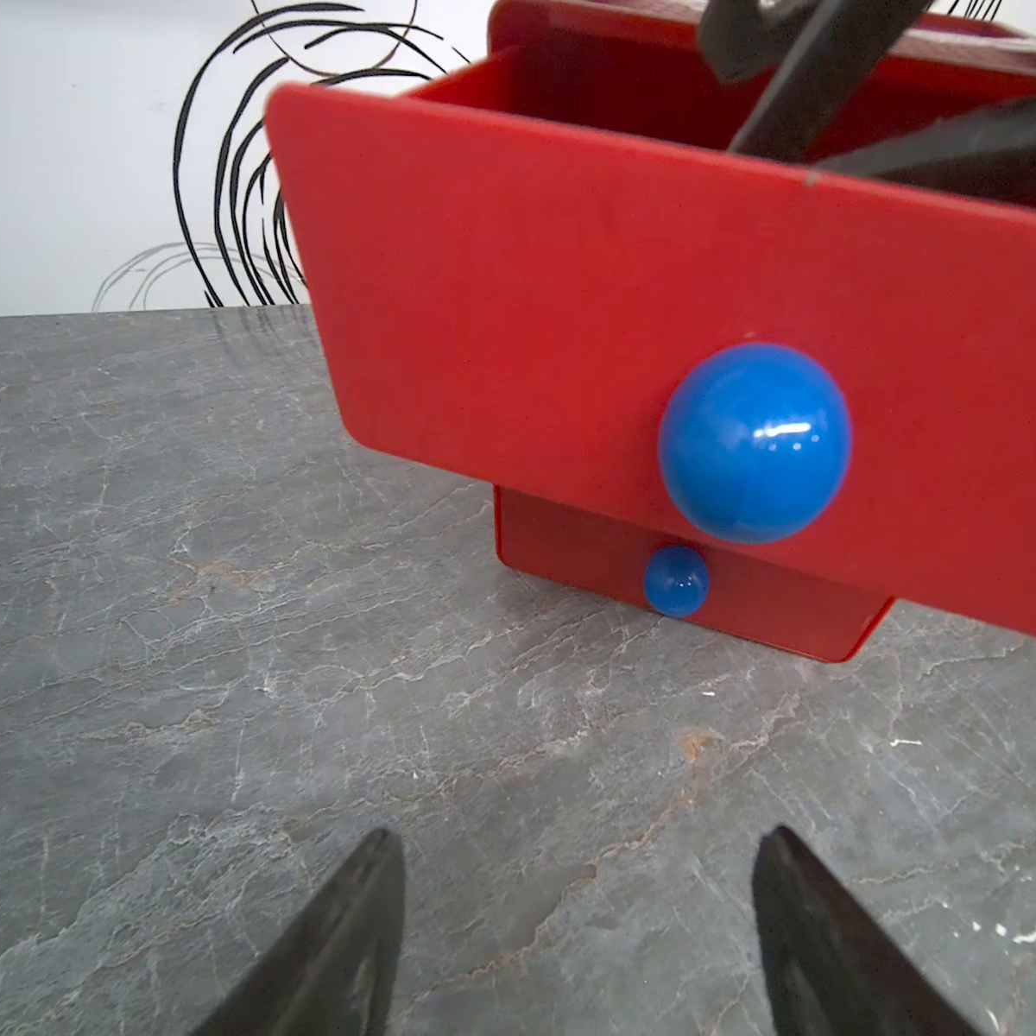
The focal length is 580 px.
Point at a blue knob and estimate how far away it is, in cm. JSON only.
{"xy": [756, 443], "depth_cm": 8.7}
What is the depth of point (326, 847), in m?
0.22
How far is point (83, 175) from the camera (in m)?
0.44
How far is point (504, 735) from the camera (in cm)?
25.4
